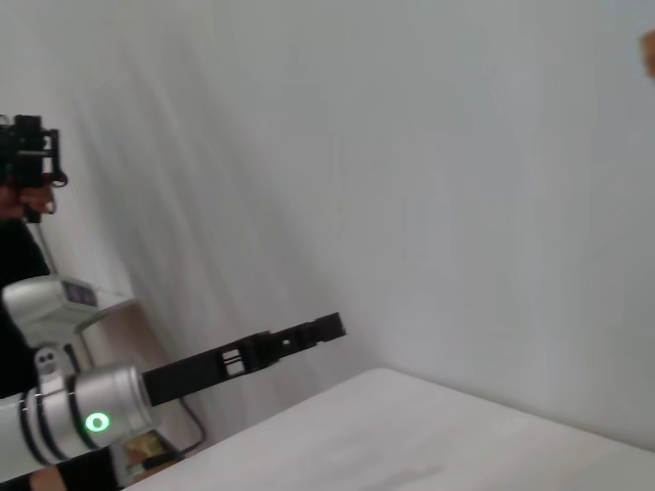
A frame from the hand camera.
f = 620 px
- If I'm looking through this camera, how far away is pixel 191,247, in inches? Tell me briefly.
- The distance between the lens and pixel 191,247 is 51.2 in.
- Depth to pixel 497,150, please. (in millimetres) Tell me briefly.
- Looking through the camera, pixel 497,150 is about 582 mm away.
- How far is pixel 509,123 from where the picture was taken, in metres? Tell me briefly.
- Relative to the camera, pixel 509,123 sits at a depth of 0.561 m.
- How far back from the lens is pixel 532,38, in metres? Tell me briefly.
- Pixel 532,38 is at a depth of 0.515 m.
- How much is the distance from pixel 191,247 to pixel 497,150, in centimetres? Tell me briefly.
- A string stretched from pixel 191,247 to pixel 497,150 would measure 85.3 cm.
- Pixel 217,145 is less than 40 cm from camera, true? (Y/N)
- N
